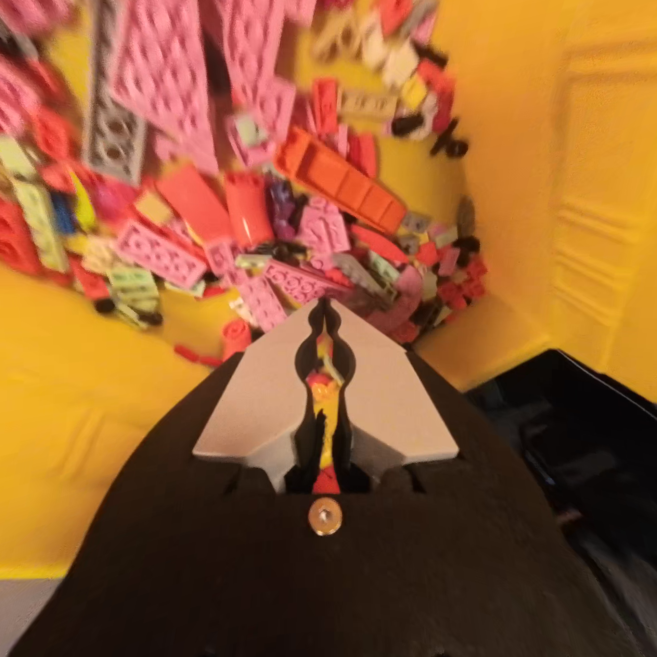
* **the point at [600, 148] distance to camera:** 80mm
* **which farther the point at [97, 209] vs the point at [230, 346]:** The point at [230, 346]
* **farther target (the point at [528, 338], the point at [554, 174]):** The point at [528, 338]
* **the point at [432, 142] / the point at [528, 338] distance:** 127mm
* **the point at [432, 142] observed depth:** 125mm
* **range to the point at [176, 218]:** 113mm
